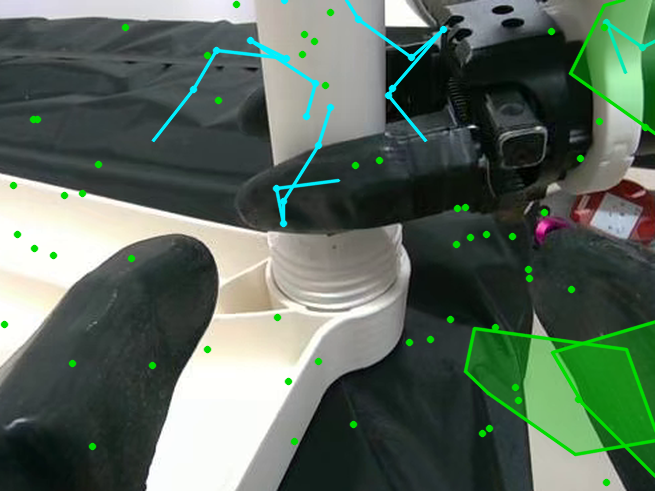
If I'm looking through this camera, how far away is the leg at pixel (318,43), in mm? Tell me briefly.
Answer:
Roughly 145mm.
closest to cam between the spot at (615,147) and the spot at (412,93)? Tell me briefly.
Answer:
The nearer one is the spot at (615,147).
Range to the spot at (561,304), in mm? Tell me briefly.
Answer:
Looks like 92mm.
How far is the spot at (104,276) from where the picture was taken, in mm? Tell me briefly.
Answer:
Its depth is about 75mm.
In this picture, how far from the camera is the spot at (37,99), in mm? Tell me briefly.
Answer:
Looks like 403mm.
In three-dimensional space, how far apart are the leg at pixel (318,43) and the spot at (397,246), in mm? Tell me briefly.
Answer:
It comes to 81mm.
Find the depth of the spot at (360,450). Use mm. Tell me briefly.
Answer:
It's about 185mm away.
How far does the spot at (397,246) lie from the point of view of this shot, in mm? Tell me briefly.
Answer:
The camera is 196mm from the spot at (397,246).
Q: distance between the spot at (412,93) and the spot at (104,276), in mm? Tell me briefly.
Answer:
roughly 138mm
